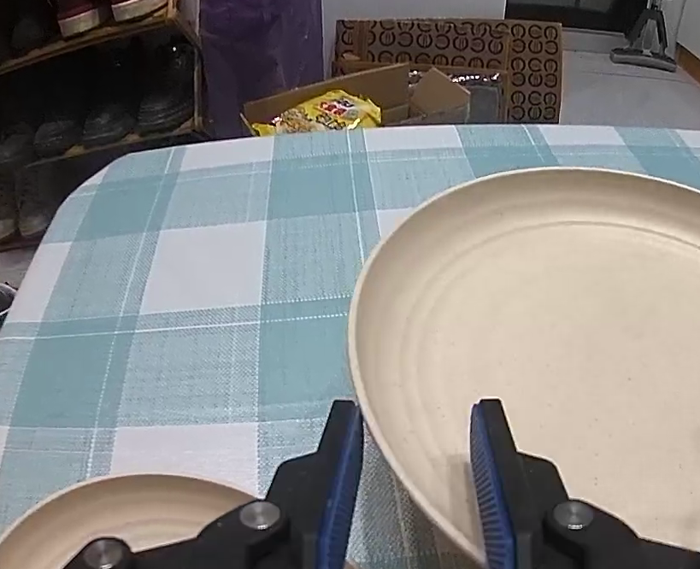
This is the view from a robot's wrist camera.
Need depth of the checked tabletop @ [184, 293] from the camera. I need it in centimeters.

About 30.8 centimeters.

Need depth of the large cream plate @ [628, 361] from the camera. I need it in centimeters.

Somewhere near 16.1 centimeters.

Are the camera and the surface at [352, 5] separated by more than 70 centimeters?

Yes

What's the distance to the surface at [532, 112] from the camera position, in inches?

The camera is 42.2 inches from the surface at [532, 112].

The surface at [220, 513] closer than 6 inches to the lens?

No

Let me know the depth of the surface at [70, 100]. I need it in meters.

Maybe 0.888 meters.

